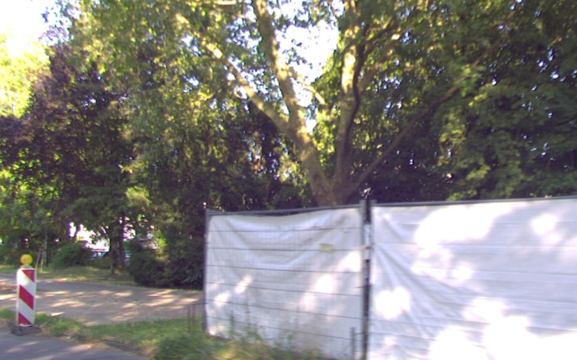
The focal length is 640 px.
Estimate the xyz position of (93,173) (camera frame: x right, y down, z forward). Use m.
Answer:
(-9.69, -0.22, 34.19)

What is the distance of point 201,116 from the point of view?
2752 centimetres

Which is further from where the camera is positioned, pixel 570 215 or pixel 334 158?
pixel 334 158

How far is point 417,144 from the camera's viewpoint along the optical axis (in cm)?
2317

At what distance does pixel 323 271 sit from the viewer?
7.63m

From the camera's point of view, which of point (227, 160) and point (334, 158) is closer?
point (334, 158)

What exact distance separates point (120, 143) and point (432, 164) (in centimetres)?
1899

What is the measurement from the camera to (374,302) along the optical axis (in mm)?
6867

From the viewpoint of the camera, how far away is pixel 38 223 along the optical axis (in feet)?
138

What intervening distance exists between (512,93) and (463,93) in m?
3.89

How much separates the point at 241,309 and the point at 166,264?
52.8ft

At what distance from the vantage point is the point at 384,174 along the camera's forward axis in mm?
21897

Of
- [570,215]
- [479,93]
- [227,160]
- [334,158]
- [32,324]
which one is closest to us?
[570,215]

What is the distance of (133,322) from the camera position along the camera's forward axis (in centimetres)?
1073

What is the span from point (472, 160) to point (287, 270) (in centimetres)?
1163

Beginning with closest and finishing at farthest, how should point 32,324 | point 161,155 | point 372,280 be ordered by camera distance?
point 372,280 → point 32,324 → point 161,155

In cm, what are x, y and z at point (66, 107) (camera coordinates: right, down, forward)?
(-1086, -343, 3407)

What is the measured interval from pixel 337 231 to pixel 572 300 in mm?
2965

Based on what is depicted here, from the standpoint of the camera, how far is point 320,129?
2263 cm

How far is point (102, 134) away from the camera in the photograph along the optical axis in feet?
111

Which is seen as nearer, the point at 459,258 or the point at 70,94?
the point at 459,258

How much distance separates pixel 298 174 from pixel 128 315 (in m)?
15.3

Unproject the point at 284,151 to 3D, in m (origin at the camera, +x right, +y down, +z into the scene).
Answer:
(-0.11, -1.18, 27.99)
